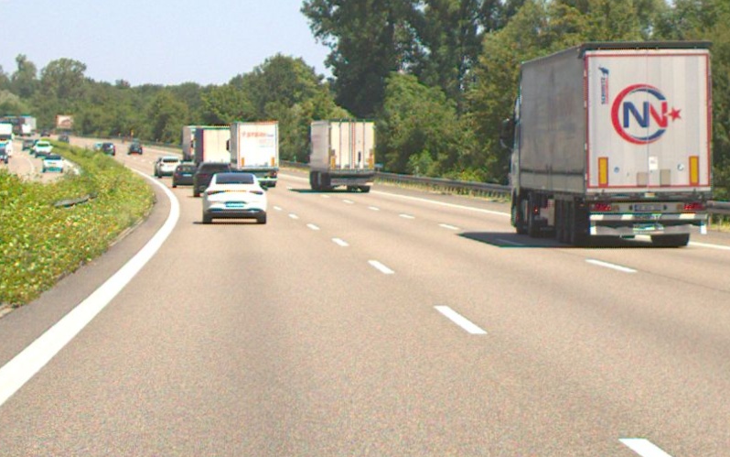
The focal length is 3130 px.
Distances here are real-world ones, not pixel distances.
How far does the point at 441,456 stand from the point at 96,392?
5.32 metres

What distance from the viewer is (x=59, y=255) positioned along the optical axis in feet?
133

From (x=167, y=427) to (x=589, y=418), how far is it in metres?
2.69

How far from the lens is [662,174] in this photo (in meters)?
61.3

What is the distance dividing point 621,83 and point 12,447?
1749 inches

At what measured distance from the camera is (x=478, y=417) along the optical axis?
19485 mm

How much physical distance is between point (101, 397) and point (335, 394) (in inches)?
66.0

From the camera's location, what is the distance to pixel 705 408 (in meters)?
20.1

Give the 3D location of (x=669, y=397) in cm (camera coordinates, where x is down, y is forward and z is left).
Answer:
(112, 2101, -203)

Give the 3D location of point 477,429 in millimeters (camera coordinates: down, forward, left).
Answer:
(1185, 18659, -670)

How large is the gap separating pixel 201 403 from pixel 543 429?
9.23 feet

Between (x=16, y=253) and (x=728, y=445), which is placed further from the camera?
(x=16, y=253)

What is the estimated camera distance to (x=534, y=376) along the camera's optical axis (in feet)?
76.0

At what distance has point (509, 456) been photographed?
55.1 ft

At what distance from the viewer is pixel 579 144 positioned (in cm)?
6807

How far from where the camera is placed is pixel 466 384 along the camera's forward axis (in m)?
22.5

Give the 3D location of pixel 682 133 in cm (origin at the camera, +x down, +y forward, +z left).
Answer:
(-184, 6134, -621)

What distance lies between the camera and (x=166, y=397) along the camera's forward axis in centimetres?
2079

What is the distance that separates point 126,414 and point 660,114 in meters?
42.7
